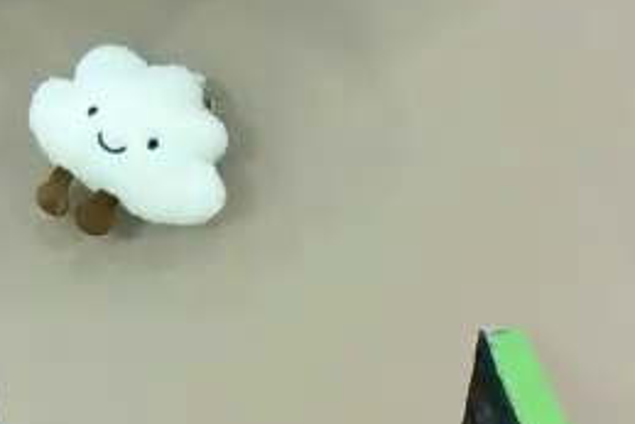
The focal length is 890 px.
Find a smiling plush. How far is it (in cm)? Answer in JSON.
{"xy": [128, 128], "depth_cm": 40.1}
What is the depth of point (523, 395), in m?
0.118
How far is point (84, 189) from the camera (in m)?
0.433
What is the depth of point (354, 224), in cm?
41.2
